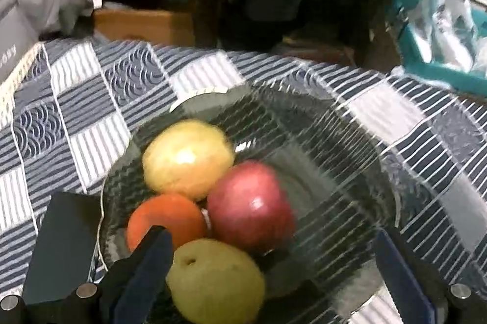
Planning a pinch grasp: is the red apple near column 249, row 207 narrower than the 0.032 m finger gap?
No.
How far is the dark flat slab near column 59, row 248 from where the picture was taken? No need to be exact.
About 0.22 m.
Distance between the red apple near column 249, row 207 and the dark flat slab near column 59, row 248 please
No need to be exact.
About 0.19 m.
Which object, the yellow apple near column 186, row 157 or the yellow-green pear near column 217, row 282, has more distance to the camera?
The yellow apple.
